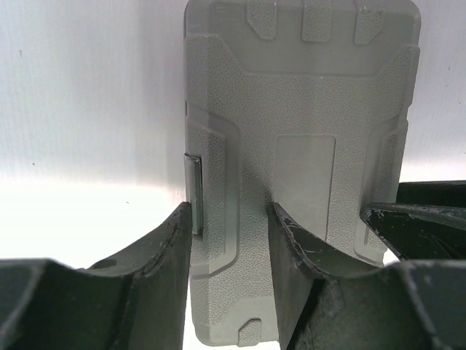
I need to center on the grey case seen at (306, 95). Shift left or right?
Right.
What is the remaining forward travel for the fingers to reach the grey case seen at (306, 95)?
34mm.
